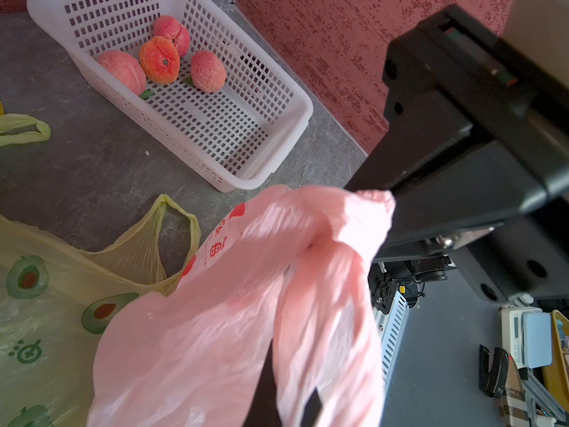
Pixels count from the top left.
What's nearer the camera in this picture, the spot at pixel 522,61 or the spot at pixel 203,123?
The spot at pixel 522,61.

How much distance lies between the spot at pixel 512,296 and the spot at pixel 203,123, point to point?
About 47.4 cm.

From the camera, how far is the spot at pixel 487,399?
About 54.5 cm.

